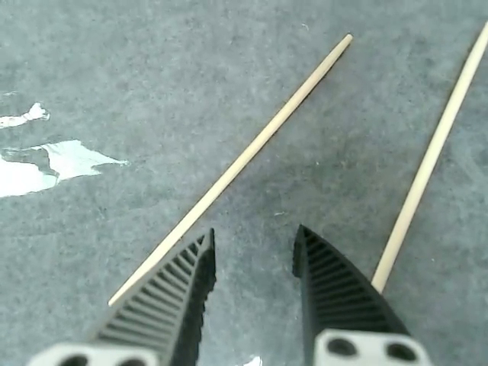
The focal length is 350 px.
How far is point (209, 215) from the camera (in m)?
0.160
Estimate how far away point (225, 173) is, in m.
0.160
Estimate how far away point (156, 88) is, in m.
0.160
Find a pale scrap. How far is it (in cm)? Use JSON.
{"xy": [69, 160], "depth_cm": 16.3}
